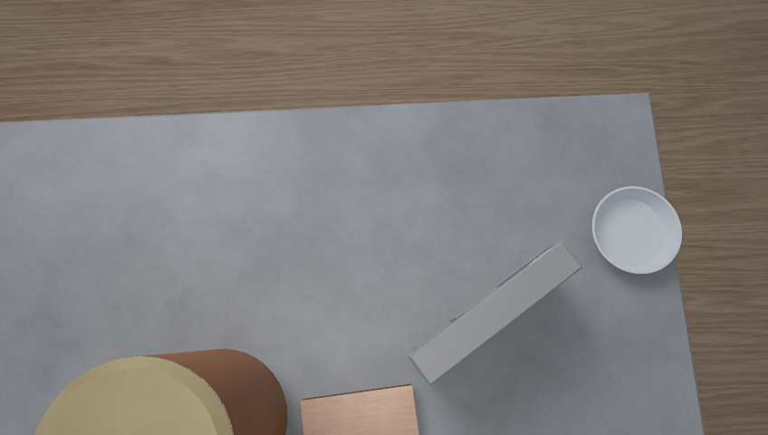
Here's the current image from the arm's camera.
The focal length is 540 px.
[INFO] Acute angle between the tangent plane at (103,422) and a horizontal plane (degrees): 0
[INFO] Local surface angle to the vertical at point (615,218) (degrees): 90
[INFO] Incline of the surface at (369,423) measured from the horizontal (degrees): 0
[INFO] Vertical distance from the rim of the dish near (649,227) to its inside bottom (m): 0.009
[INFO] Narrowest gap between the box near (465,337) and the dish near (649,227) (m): 0.028
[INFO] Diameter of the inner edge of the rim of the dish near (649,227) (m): 0.048
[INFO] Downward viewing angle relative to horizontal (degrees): 78
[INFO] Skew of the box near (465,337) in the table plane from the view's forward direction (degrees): 56
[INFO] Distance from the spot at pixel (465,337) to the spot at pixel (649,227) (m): 0.140
